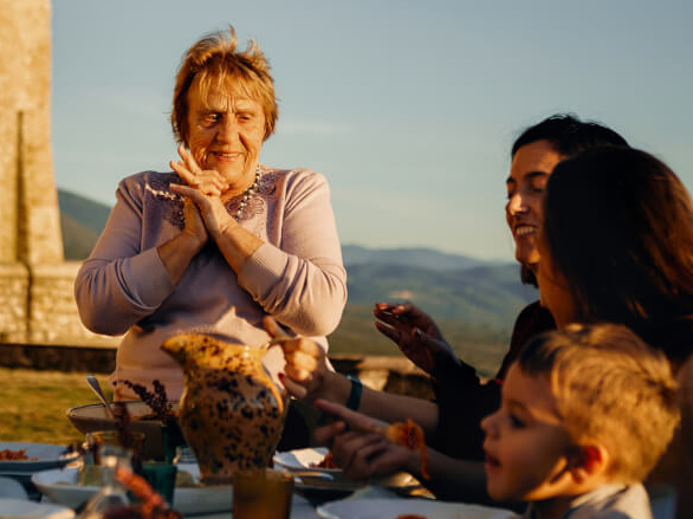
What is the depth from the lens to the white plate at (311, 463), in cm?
292.8
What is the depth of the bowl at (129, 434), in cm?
284.6
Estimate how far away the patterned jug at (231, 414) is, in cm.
245.3
